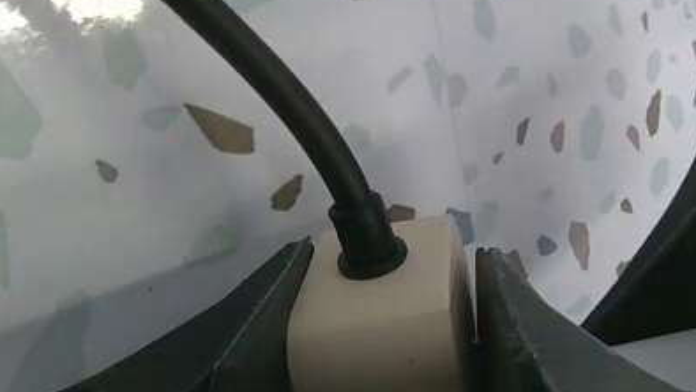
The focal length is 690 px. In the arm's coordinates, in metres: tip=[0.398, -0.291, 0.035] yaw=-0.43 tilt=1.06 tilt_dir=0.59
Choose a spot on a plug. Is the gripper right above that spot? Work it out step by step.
Plug: pixel (378, 350)
Where the gripper would land: (318, 248)
Gap right in the picture ~ -0.026 m, after correcting for the viewing angle (in raw pixels, the point is right of the landing spot)
Gap up in the picture ~ -0.009 m
Picture right, in the arm's axes = (cos(yaw), sin(yaw)) = (cos(-0.43), sin(-0.43)) = (0.909, -0.417)
Picture up, in the arm's axes = (-sin(yaw), cos(yaw)) = (0.417, 0.909)
Move = gap right * picture right + gap up * picture up = -0.026 * (0.909, -0.417) + (-0.009) * (0.417, 0.909) = (-0.027, 0.003) m
Goal = tip + move = (0.398, -0.291) + (-0.027, 0.003) = (0.371, -0.288) m
Distance to move = sqrt((-0.027)**2 + 0.003**2) = 0.027 m
Lined up (within 0.02 m)? 0.027 >= 0.02, so no
